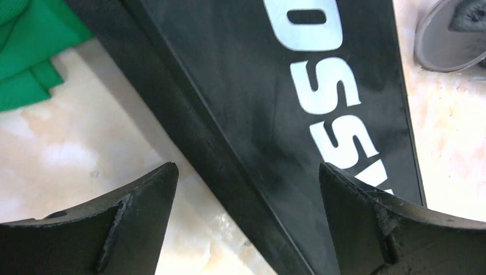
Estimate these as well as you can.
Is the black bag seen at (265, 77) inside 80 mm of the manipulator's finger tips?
yes
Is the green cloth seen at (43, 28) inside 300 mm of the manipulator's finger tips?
yes
